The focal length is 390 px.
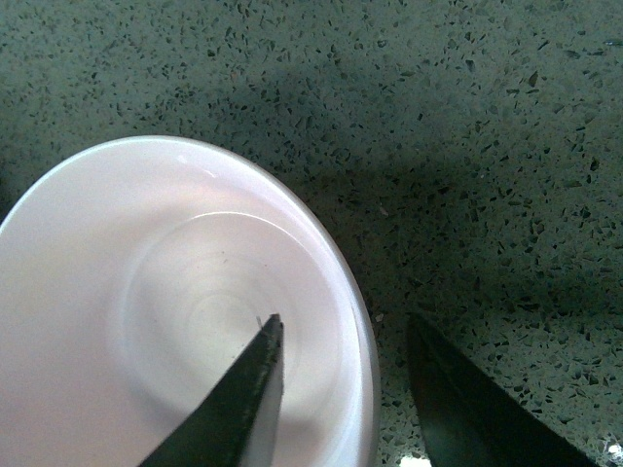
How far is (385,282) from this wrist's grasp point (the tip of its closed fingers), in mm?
27

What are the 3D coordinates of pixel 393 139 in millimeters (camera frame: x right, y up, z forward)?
(26, 31, 122)

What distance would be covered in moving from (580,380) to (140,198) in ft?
0.451

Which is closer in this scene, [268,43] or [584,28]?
[584,28]

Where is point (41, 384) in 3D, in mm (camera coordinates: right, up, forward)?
(-83, -45, 118)

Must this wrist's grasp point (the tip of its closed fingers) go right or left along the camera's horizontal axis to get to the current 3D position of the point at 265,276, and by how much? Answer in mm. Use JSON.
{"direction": "left", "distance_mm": 23}

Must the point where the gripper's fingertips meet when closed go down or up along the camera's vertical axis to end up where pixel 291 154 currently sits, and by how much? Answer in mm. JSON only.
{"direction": "up", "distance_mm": 51}

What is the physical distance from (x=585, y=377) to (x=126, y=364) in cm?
14.6

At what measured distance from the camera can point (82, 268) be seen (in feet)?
0.408

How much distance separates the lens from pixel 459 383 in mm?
74

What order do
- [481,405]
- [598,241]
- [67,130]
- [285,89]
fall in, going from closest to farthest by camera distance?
[481,405]
[598,241]
[285,89]
[67,130]

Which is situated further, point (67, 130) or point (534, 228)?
point (67, 130)

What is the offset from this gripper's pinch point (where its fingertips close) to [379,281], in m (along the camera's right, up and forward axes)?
(0.013, 0.009, 0.021)

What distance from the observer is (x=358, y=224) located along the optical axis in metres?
0.123

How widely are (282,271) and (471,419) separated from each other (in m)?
0.074

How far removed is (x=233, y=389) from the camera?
7.1cm

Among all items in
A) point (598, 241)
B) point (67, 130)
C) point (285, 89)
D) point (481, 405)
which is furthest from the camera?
point (67, 130)

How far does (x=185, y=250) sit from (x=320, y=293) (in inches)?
1.97

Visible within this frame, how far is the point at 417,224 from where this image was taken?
0.119 metres

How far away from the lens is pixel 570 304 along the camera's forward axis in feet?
0.353

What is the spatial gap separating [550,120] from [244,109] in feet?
0.315

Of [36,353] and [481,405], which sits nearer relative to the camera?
[481,405]

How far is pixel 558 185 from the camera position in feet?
0.356

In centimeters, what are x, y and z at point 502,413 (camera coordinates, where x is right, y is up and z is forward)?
(3.3, -3.0, 6.6)

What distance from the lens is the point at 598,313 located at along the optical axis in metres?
0.106

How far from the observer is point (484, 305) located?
113 mm

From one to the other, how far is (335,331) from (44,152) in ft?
0.457
